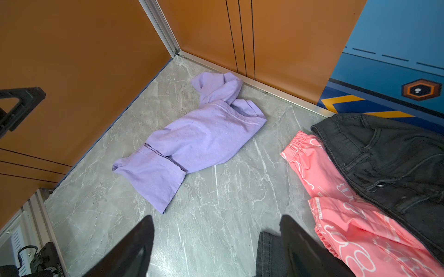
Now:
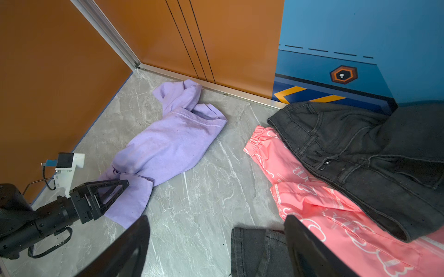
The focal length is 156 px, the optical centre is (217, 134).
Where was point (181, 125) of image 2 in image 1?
[219, 118]
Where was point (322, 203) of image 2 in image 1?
[373, 230]
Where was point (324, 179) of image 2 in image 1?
[375, 203]
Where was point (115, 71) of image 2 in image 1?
[156, 55]
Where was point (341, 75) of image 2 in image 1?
[417, 90]
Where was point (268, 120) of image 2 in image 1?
[312, 127]
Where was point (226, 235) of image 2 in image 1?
[253, 237]
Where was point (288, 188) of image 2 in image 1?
[332, 205]
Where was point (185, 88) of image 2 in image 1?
[226, 81]
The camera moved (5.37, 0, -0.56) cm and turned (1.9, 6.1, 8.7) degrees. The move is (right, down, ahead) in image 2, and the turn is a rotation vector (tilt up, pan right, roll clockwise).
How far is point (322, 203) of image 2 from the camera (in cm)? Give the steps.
Match in image 1: (373, 230)
Lens distortion: small, but non-square pixels can throw off triangulation
Estimated depth ≈ 26.8 cm
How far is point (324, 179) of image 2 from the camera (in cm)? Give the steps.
Match in image 1: (375, 203)
Lens distortion: small
Corrected for the turn = (375, 203) rotated by (-1.9, -6.1, -8.7) degrees = (354, 181)
Parallax in x = 354 - 324 = 30 px
Pixels from centre = 354 - 217 = 137 px
Depth = (focal length · move right - pixels from centre · move ahead) / parallax = (156 · 5.37 - 137 · (-0.56)) / 30 = (837.72 - (-76.72)) / 30 = 914.44 / 30 = 30.5 cm
